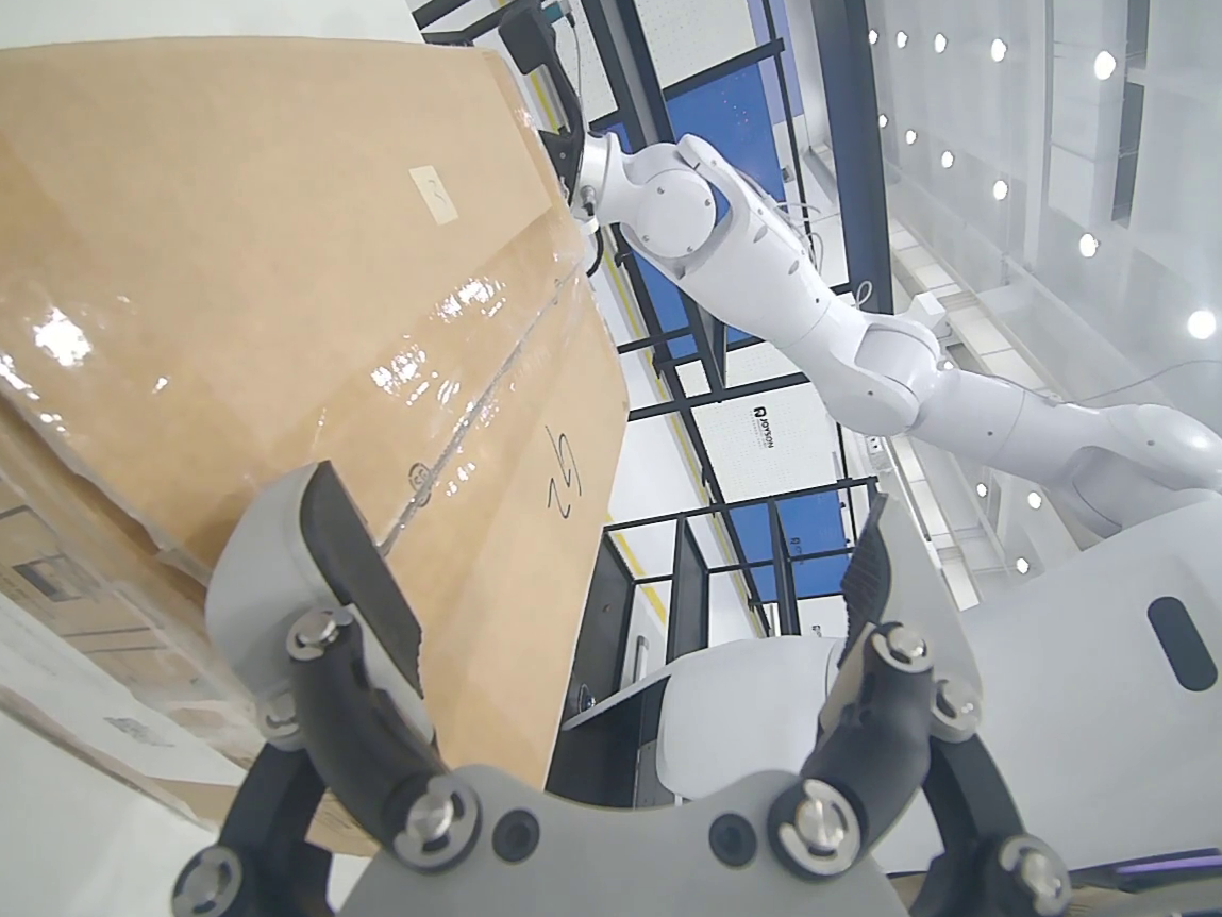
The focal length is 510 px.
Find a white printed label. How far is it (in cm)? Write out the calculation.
Pixel: (425, 178)
Opposite edges: (420, 167), (448, 222)
Size in pixels = sqrt((448 - 420)^2 + (222 - 167)^2) = 62 px
Actual size ≈ 2.1 cm
Distance = focal length * actual size / size in pixels = 510 * 2.1 / 62 = 17.3 cm
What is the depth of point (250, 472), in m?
0.096
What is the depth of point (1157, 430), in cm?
45.0
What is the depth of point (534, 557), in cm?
20.5
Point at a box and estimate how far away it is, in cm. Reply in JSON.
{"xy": [246, 260], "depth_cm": 10.8}
